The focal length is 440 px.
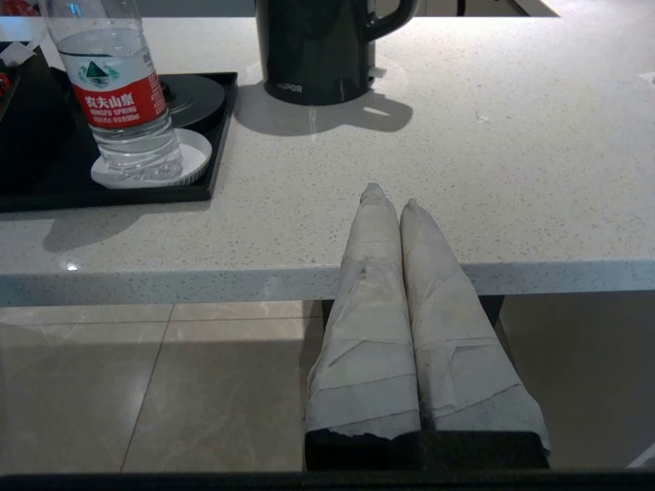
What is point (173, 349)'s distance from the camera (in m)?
1.350

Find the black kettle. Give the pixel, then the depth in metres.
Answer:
(317, 48), 0.473 metres

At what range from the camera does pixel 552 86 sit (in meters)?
0.532

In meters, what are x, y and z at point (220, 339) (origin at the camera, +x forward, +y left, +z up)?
(1.366, 0.323, -0.288)

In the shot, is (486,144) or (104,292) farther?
(486,144)

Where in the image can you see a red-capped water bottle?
(120,89)

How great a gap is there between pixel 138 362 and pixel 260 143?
108.5 cm

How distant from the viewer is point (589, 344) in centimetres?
77.0

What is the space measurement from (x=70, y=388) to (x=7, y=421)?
0.505 ft

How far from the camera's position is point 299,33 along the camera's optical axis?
0.465 metres

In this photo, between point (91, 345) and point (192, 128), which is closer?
point (192, 128)

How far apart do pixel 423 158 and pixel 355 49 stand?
0.159 meters

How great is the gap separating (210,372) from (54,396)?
0.420 m

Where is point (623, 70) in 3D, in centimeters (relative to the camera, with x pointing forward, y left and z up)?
(56.2, -40.1, 23.7)

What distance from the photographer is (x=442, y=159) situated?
16.72 inches

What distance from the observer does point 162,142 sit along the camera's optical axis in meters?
0.382

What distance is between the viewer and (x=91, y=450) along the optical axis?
1.148m

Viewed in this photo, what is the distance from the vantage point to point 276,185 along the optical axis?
403 mm

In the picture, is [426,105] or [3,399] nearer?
[426,105]
